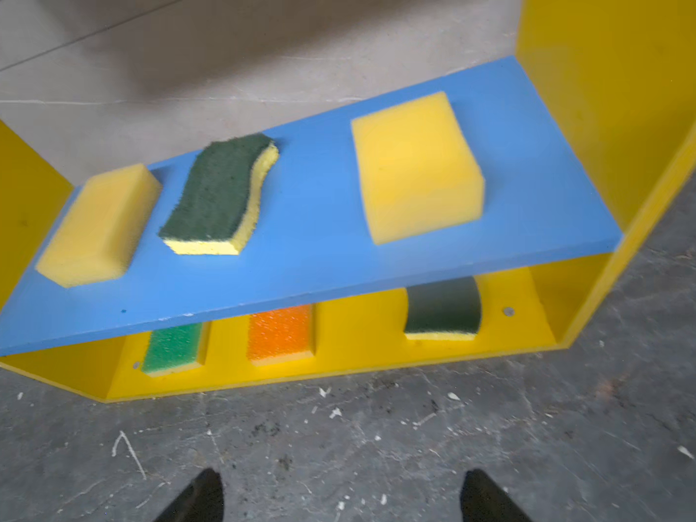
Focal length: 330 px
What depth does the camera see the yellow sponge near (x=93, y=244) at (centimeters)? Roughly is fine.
Approximately 27 centimeters.
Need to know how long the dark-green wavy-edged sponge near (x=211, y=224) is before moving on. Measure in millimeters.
Approximately 113 millimeters.
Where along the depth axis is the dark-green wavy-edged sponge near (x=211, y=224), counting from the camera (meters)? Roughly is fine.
Approximately 0.25 meters.
